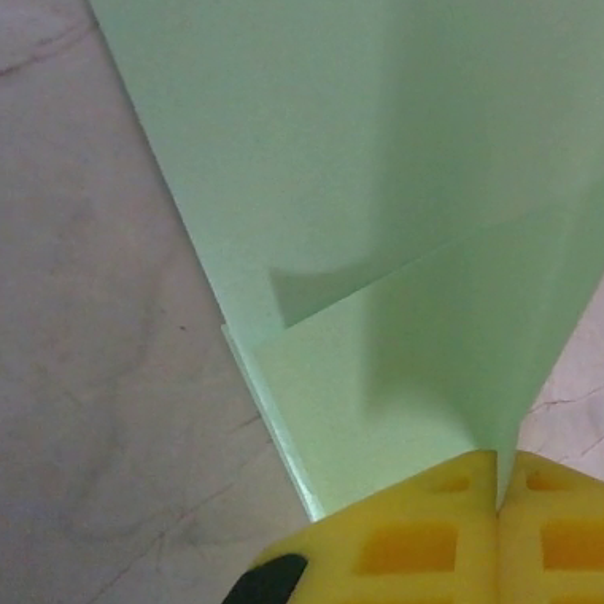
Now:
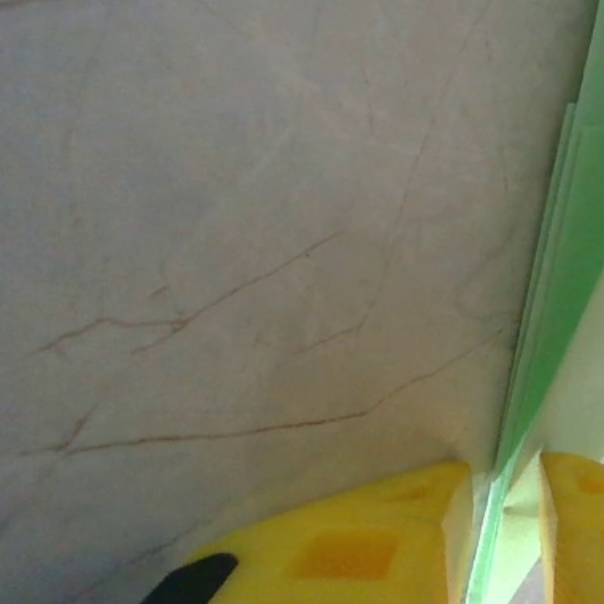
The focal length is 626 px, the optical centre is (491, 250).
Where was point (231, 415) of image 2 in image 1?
out of view
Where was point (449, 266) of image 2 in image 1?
[31, 505]
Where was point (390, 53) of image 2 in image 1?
out of view
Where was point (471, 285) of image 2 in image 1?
[82, 509]
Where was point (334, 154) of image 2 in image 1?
out of view
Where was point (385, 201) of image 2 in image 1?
out of view
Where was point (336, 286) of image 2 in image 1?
out of view
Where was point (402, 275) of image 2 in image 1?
out of view
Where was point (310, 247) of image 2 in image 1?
out of view
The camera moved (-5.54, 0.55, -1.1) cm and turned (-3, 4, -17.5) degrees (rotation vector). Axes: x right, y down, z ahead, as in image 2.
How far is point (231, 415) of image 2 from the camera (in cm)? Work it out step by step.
Match in image 1: out of view, so can't triangulate
Estimated depth ≈ 6.4 cm
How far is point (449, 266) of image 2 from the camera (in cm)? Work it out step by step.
Match in image 1: (31, 505)
Lens distortion: too large to triangulate
Estimated depth ≈ 7.6 cm
